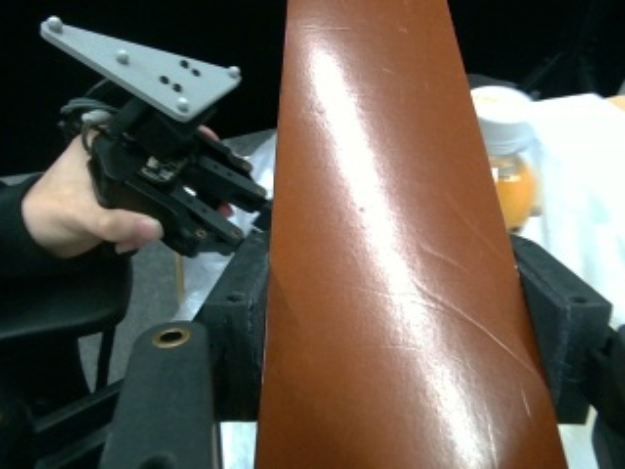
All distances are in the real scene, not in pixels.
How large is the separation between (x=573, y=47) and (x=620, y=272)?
129.7 cm

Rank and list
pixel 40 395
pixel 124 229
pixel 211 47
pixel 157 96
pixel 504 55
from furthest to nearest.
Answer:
pixel 504 55 → pixel 211 47 → pixel 40 395 → pixel 124 229 → pixel 157 96

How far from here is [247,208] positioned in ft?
0.973

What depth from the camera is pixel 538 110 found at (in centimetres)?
47.2

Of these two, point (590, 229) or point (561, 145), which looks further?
point (561, 145)

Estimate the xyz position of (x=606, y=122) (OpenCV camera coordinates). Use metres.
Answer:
(0.329, -0.126, 0.446)

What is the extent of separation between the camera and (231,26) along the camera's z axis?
1137 mm

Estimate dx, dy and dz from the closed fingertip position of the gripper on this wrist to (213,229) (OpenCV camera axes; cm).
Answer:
(-7.6, -0.9, 14.4)

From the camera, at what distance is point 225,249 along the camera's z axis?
0.262 meters

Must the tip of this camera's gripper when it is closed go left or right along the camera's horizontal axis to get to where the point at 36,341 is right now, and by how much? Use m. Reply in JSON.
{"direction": "left", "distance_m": 0.204}

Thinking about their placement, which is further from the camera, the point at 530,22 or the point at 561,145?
the point at 530,22

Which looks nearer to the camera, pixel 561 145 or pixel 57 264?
pixel 57 264

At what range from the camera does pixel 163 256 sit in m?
1.254

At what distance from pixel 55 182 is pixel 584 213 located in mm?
400

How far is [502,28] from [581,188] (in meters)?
1.185

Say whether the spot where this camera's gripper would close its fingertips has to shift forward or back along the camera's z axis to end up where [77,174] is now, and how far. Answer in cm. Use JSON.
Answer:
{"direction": "forward", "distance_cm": 14.7}

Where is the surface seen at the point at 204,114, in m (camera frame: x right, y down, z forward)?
(-0.058, -0.065, 0.234)

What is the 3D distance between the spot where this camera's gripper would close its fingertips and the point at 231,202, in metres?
0.201

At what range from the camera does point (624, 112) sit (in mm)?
459

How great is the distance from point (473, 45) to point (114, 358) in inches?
54.40

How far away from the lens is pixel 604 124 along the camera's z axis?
444 mm

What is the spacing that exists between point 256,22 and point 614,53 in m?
1.078

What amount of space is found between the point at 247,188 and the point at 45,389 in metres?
0.276

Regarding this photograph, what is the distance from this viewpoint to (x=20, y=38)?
1059mm

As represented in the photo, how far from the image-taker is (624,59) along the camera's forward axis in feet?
3.952

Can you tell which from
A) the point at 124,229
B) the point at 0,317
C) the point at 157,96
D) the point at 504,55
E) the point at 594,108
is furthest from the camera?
the point at 504,55

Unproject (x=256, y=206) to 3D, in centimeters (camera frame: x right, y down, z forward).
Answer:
(-3.7, -2.0, 29.7)
